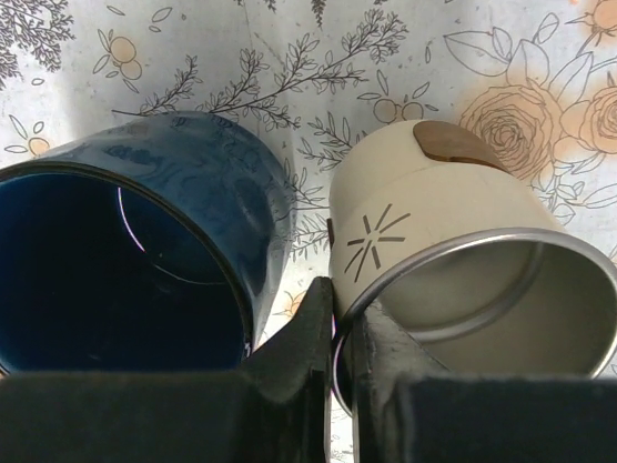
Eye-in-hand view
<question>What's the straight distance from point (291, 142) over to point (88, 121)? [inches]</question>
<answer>3.4 in</answer>
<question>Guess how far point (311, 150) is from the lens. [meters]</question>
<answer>0.197 m</answer>
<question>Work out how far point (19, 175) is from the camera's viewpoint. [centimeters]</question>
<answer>12.2 cm</answer>
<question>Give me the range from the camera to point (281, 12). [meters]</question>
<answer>0.176 m</answer>
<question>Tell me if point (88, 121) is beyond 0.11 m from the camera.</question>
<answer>Yes</answer>
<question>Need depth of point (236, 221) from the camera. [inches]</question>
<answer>5.4 in</answer>
